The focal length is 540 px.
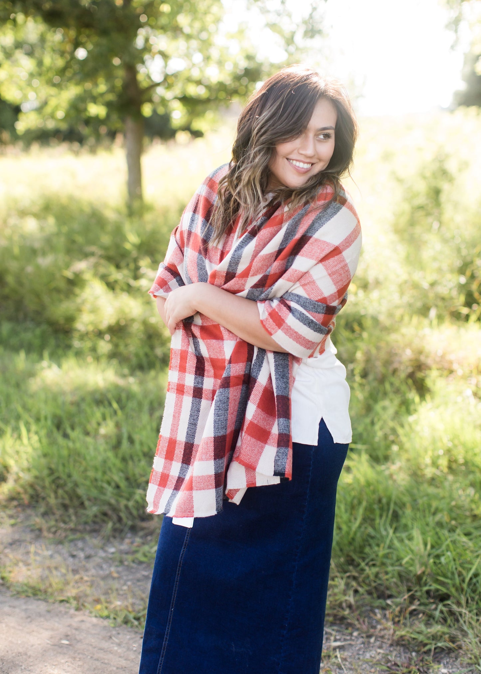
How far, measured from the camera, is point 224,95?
668 cm

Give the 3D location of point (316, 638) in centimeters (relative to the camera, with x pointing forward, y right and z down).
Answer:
(160, 22, 89)

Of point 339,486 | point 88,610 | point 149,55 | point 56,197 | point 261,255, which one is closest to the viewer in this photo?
point 261,255

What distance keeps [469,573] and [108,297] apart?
4.19 m

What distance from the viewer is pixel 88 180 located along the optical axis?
9.06 meters

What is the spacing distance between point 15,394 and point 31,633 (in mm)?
2133

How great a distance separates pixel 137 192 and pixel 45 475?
5.13m

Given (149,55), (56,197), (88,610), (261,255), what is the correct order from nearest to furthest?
(261,255)
(88,610)
(149,55)
(56,197)

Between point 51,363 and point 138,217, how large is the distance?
3.11 meters

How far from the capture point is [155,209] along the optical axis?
7.31 metres

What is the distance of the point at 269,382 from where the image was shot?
1.51 m

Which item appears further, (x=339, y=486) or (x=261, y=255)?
(x=339, y=486)

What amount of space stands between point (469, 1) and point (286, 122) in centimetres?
334

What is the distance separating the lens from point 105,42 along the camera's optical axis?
19.3 ft

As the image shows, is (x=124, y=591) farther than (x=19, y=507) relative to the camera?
No

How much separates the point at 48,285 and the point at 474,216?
4.47 meters

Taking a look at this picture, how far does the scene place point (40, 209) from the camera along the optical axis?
26.1 feet

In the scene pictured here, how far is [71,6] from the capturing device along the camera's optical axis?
5906mm

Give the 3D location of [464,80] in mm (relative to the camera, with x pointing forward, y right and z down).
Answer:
(20891, 8612, -9856)

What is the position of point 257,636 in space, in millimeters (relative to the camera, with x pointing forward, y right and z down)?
(1580, 48, 870)

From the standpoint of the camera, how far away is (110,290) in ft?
19.4

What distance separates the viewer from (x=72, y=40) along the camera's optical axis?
21.1 feet

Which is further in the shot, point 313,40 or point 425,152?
point 425,152
